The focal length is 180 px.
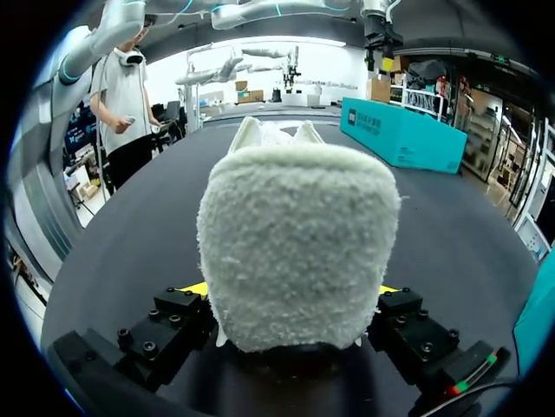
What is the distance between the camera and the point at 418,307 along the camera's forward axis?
0.197 ft

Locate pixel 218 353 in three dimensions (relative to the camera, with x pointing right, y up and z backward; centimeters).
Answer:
(-5.0, -9.8, -9.4)

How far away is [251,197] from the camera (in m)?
0.045

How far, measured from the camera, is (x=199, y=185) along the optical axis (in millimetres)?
285

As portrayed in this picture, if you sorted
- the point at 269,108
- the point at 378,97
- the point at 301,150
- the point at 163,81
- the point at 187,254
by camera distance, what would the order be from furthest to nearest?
the point at 163,81
the point at 378,97
the point at 269,108
the point at 187,254
the point at 301,150

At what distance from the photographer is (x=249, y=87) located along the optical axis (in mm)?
3245

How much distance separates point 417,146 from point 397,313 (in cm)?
42.8

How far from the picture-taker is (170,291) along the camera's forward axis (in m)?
0.068

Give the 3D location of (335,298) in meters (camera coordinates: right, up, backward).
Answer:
(0.013, -0.025, -0.048)

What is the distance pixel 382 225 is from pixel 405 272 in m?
0.149

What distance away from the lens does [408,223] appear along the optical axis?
0.209 meters

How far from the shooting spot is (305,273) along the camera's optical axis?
46mm

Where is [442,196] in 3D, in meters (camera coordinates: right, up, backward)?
(0.310, 0.035, -0.272)

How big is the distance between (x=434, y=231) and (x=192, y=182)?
402 millimetres

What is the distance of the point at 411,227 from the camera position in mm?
203

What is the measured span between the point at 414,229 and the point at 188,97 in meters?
2.175

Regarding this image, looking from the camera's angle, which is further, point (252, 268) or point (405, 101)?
point (405, 101)

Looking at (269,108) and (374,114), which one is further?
(269,108)

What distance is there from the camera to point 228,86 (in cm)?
317.6

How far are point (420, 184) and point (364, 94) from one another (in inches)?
165.49

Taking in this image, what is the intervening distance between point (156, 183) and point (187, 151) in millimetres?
202

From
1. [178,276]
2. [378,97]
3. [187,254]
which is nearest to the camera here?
[178,276]

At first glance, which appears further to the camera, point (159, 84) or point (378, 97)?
point (159, 84)
